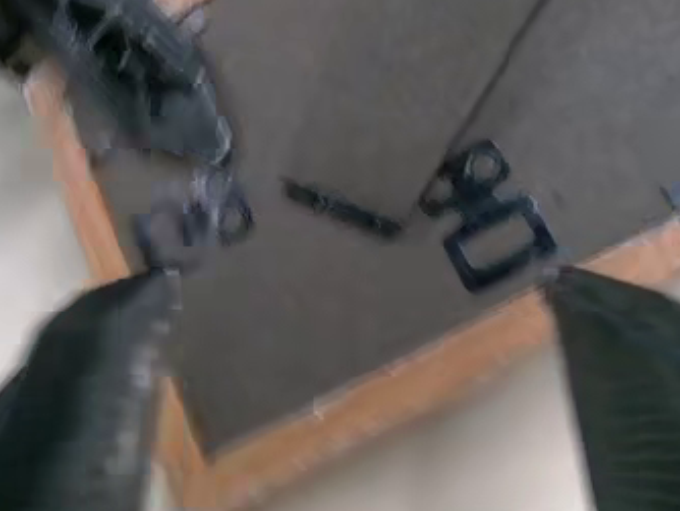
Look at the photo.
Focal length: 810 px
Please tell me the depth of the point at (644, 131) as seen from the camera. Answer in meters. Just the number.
0.157
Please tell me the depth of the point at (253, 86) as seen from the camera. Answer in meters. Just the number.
0.184
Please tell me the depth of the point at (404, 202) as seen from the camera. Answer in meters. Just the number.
0.167
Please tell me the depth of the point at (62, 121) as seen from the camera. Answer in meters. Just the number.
0.196
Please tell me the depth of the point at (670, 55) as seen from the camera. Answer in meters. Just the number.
0.159
